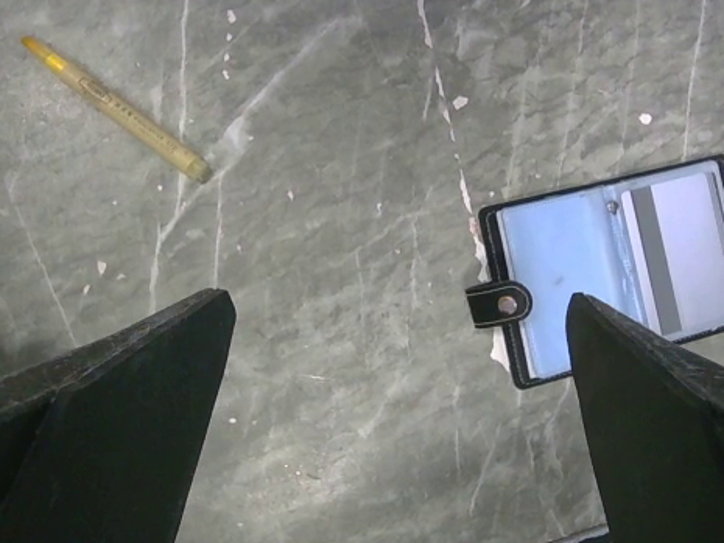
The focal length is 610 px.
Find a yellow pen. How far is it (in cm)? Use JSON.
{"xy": [78, 80], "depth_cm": 29.6}
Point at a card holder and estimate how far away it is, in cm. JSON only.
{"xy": [650, 243], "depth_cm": 34.7}
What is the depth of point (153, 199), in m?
0.310
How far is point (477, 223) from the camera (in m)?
0.340
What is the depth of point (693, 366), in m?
0.096
